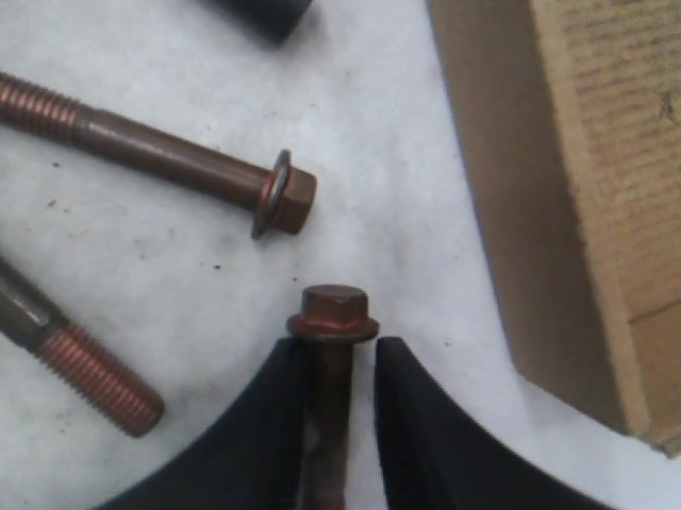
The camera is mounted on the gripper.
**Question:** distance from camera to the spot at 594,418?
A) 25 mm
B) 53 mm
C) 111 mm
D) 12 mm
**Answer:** C

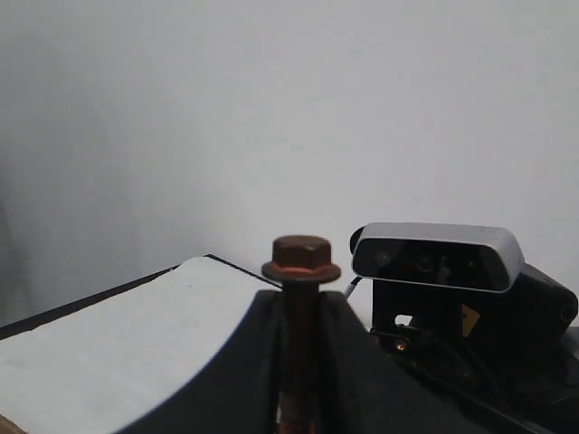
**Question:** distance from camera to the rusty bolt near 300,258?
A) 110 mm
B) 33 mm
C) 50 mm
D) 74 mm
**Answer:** A

